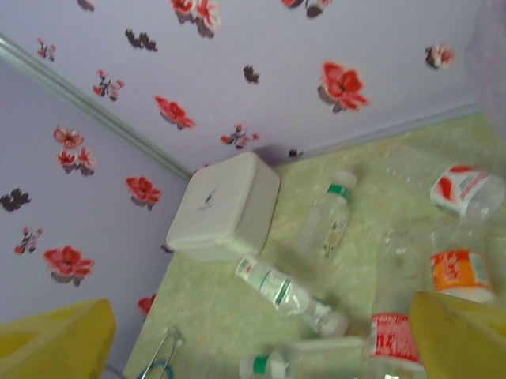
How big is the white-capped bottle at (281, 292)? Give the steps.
Actual size ≈ 19.5 cm
Opposite edges: (240, 263), (343, 335)
Apparent size = √((343 - 240)² + (335 - 263)²) = 126 px
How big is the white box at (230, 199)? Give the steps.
Actual size ≈ 26.4 cm
Opposite edges: (207, 259), (250, 151)
Apparent size = √((250 - 207)² + (259 - 151)²) = 116 px
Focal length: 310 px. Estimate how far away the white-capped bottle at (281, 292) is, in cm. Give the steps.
Distance from the camera = focal length · actual size / apparent size = 310 · 19.5 / 126 = 48.0 cm
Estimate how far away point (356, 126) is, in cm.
62.9
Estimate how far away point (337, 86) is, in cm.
56.0
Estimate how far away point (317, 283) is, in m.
0.51
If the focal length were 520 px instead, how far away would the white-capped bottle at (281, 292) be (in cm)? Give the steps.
Distance from the camera = focal length · actual size / apparent size = 520 · 19.5 / 126 = 80.5 cm
